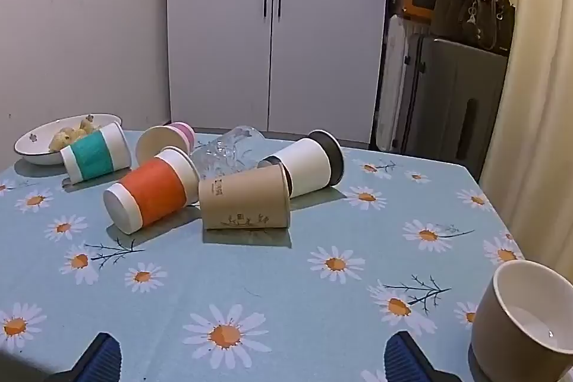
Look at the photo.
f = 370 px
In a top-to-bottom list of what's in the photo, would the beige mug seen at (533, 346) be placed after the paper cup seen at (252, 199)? Yes.
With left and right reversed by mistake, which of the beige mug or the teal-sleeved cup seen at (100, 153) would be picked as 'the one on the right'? The teal-sleeved cup.
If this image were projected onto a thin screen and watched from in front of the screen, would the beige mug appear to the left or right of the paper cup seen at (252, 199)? Right.
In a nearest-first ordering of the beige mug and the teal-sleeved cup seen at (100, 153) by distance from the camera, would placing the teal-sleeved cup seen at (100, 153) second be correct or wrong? Correct.
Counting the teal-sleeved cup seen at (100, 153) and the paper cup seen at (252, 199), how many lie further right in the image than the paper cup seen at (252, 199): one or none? None.
